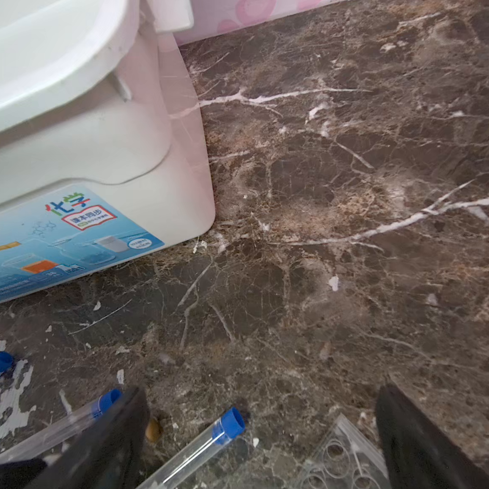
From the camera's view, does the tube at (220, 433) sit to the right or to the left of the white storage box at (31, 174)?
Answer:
right
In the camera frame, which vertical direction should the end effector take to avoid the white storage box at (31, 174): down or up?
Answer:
down
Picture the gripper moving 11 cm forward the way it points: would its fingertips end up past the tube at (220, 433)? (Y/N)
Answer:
Y
